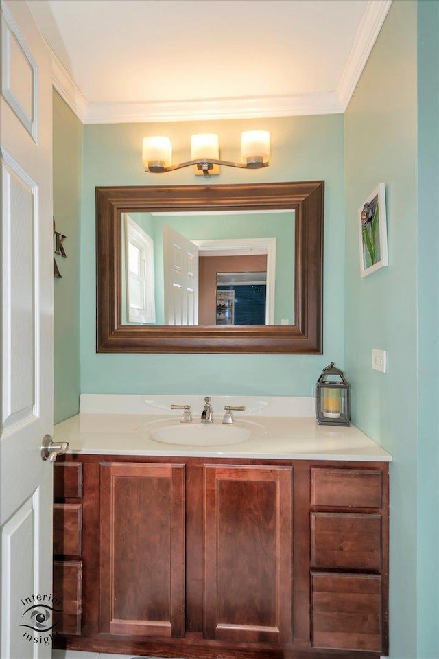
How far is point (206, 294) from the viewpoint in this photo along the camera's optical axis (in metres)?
2.18

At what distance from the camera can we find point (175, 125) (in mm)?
2209

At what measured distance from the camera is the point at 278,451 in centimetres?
157

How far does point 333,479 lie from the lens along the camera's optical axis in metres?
1.55

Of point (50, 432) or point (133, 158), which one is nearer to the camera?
point (50, 432)

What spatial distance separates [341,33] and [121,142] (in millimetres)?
1178

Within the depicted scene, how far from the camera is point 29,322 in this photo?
1021 millimetres

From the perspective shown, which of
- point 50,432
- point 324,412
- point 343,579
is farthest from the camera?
point 324,412

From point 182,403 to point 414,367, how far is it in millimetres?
1225

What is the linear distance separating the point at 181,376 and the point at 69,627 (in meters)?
1.15

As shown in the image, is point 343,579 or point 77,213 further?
point 77,213

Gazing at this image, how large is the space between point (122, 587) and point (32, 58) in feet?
5.79

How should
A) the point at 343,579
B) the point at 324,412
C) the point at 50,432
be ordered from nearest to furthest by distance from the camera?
the point at 50,432 < the point at 343,579 < the point at 324,412

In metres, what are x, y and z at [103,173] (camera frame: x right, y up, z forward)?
(-0.63, 0.84, 2.24)

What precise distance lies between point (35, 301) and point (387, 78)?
1.44 m

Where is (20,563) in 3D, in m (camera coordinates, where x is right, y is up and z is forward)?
(-0.46, -0.55, 0.97)

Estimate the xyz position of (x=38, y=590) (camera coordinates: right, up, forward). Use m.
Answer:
(-0.46, -0.67, 1.06)

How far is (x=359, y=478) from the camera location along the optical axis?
1.53 m

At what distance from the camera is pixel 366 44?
168 centimetres

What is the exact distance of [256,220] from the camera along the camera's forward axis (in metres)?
2.18

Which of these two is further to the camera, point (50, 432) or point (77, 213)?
point (77, 213)

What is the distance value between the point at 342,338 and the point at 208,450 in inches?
38.2

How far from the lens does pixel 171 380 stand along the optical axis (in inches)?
87.0
